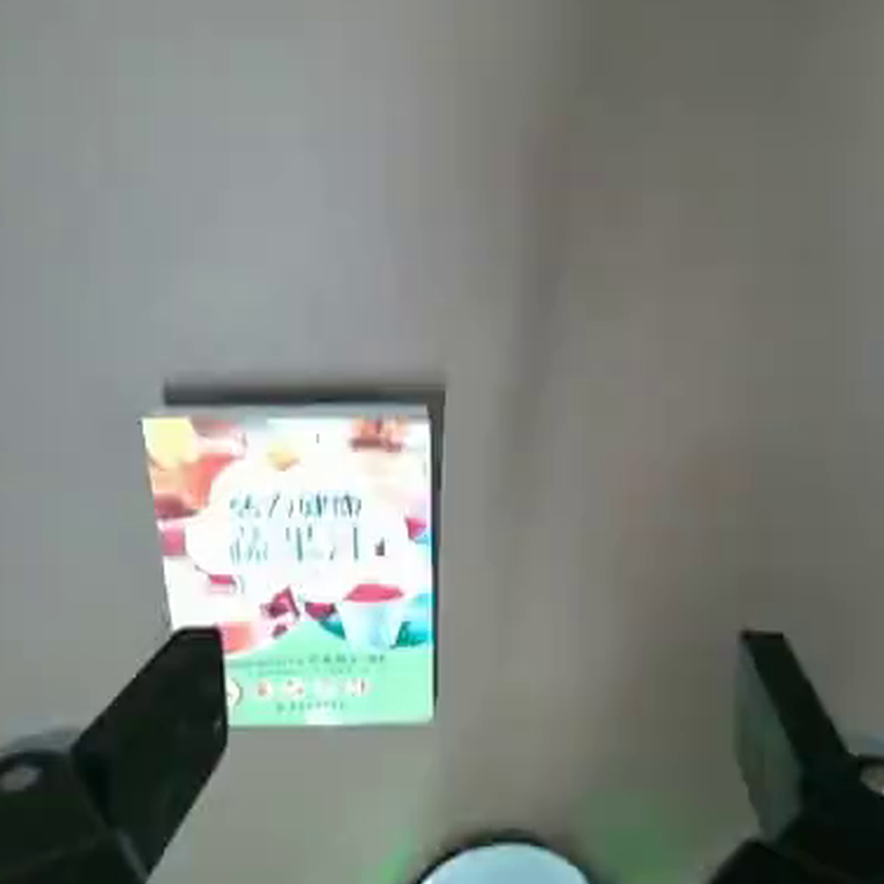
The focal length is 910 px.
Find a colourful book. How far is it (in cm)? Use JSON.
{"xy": [291, 510], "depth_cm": 57.5}
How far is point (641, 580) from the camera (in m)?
0.65
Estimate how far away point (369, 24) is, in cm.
52.1
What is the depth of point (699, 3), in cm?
53.8
